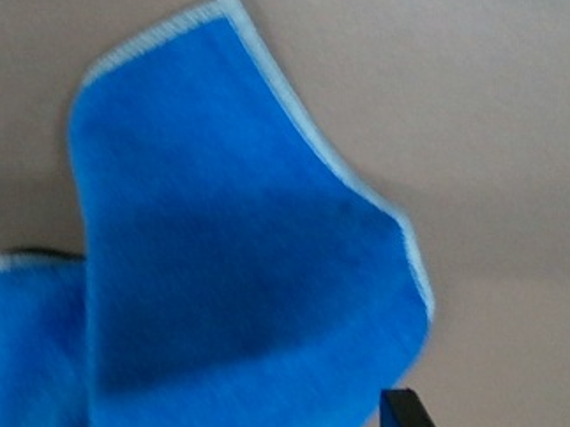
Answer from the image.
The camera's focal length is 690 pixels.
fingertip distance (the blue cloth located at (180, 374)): 4 cm.
